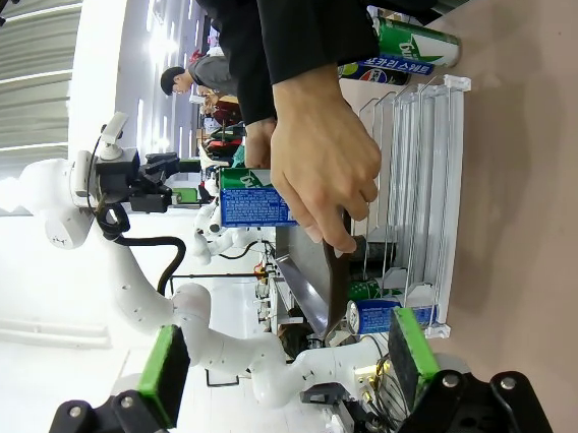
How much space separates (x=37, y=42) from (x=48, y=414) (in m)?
4.230

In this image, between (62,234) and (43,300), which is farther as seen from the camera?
(43,300)

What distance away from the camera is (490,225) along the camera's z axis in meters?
0.417

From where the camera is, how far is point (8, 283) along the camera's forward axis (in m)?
3.696

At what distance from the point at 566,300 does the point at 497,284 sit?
115mm

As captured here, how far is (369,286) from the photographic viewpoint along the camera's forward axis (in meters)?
0.591

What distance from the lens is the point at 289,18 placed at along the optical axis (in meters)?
0.318

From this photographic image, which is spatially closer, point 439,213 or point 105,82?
point 439,213

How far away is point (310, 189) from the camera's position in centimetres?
35.0

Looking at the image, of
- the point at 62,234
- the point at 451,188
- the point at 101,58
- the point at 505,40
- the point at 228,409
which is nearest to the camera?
the point at 505,40

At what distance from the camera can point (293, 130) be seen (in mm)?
348

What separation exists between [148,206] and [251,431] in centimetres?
309.8

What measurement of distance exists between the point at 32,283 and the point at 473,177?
486.4 centimetres

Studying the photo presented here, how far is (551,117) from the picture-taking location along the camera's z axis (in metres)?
0.309

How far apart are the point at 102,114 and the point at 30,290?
234.5 centimetres

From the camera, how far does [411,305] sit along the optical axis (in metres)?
0.518

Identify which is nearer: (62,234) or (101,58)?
(62,234)

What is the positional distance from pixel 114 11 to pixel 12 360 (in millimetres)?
4295

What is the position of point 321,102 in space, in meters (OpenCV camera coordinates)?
(0.030, -0.108, 0.337)

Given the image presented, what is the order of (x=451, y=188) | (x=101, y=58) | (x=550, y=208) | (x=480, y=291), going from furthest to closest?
(x=101, y=58)
(x=451, y=188)
(x=480, y=291)
(x=550, y=208)

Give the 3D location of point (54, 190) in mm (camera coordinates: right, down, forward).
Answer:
(-399, -46, 541)

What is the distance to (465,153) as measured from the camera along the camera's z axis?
469 mm

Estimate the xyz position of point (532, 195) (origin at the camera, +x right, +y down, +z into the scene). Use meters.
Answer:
(0.266, -0.025, 0.344)
